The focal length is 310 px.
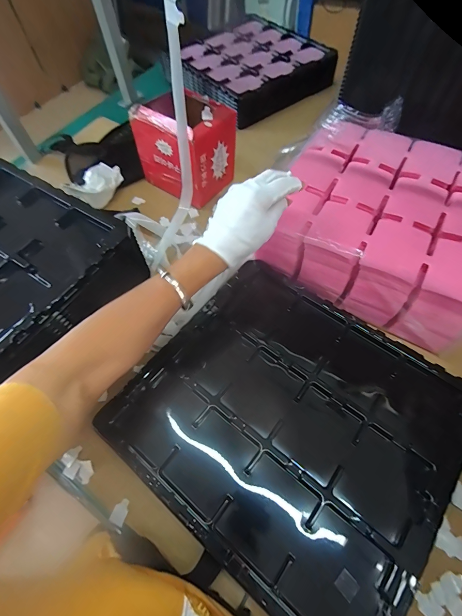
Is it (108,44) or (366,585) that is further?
(108,44)

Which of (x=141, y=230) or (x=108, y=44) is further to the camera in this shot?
(x=108, y=44)

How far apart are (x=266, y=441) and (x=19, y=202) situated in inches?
18.23

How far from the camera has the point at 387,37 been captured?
0.489 meters

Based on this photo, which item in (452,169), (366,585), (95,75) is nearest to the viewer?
(366,585)

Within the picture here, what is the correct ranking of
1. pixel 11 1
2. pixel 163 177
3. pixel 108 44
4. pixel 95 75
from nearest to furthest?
pixel 163 177 < pixel 108 44 < pixel 11 1 < pixel 95 75

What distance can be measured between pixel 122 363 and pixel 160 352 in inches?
3.95

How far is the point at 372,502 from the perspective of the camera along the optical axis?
43.8cm

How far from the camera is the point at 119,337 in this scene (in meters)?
0.306

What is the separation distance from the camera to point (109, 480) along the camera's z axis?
0.383 meters

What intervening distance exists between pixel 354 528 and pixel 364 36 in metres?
0.707

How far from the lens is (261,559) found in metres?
0.323

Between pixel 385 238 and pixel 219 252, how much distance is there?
235 millimetres

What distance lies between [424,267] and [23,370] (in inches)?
18.11

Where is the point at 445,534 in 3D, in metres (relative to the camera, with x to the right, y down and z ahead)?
(0.241, 0.254, 0.343)

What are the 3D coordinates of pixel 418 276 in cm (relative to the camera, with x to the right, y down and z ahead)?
(23.5, -3.9, 38.5)

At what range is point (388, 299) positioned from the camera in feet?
1.394

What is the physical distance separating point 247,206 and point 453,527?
0.427 meters

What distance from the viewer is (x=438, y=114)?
0.517 metres

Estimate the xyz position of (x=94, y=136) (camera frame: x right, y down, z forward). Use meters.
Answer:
(-0.340, -0.427, 0.761)

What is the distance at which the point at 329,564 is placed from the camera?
0.311 metres

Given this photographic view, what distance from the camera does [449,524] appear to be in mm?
348

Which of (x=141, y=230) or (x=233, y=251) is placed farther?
(x=141, y=230)
